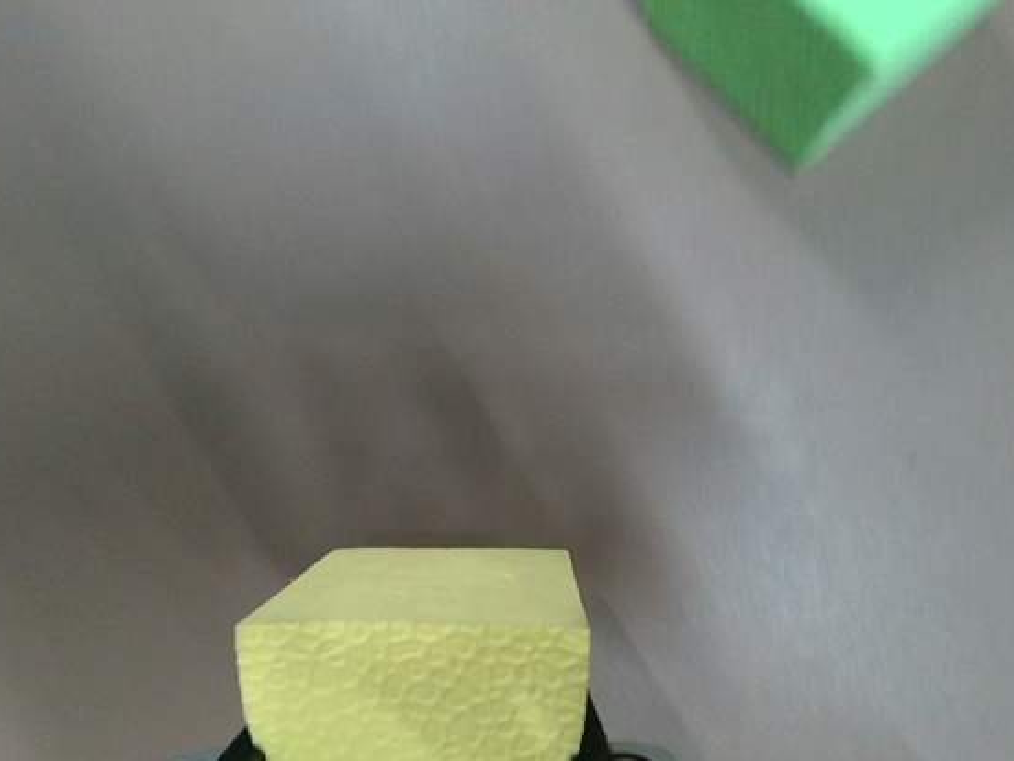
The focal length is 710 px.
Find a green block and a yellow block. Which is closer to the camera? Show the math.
Green block: pixel (803, 68), depth ≈ 15.3 cm
Yellow block: pixel (412, 679), depth ≈ 11.9 cm
Depths: 11.9 < 15.3
Answer: yellow block
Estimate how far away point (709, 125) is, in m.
0.19
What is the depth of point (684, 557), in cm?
19.8
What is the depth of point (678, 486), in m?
0.20
